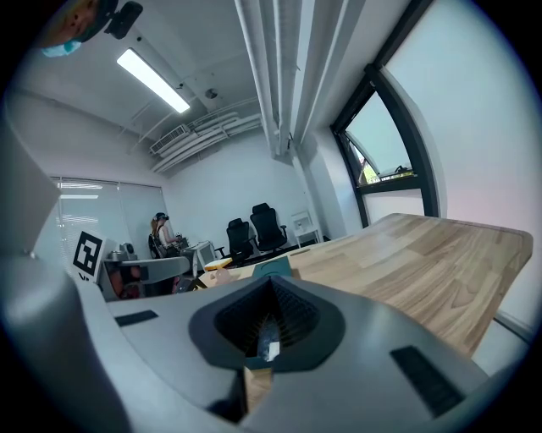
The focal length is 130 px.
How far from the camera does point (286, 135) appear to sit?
1.75m

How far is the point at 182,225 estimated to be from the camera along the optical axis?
2768 mm

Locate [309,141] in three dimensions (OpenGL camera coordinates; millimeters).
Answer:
(564, 1068, -1696)

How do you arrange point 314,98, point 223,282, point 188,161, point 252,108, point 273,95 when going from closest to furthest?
point 223,282 < point 314,98 < point 273,95 < point 252,108 < point 188,161

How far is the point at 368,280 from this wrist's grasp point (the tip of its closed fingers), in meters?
0.38

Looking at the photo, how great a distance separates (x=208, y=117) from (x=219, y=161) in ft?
3.18

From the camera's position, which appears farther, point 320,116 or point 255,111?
point 255,111

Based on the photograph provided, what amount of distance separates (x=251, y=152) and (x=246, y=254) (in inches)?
83.47

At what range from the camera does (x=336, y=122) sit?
1277mm

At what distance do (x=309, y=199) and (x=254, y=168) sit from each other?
4.371ft

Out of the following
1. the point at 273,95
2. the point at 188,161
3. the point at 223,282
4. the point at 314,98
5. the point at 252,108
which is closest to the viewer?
the point at 223,282

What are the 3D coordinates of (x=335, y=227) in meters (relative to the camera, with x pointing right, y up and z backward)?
(1.001, -0.204, -1.854)

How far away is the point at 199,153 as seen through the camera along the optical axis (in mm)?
2678

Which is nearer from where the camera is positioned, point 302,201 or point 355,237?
point 355,237

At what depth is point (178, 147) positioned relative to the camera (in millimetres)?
2168

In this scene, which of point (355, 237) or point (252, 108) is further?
point (252, 108)

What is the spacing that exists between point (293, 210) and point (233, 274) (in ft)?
6.94

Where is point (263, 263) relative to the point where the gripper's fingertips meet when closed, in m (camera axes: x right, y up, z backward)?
(-0.026, -0.170, -0.445)

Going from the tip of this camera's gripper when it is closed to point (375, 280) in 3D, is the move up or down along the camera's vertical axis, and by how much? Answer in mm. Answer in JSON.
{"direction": "down", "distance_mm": 140}

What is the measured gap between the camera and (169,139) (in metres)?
1.97

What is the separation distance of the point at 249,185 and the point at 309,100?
1897mm

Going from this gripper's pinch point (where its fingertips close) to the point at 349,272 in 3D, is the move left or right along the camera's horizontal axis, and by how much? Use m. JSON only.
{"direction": "right", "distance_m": 0.274}

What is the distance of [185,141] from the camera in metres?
2.11

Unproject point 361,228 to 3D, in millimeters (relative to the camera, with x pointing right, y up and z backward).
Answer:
(1202, -199, -1499)

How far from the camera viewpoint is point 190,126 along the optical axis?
2.10 m

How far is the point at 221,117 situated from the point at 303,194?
2.32m

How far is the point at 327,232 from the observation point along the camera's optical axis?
2.42 m
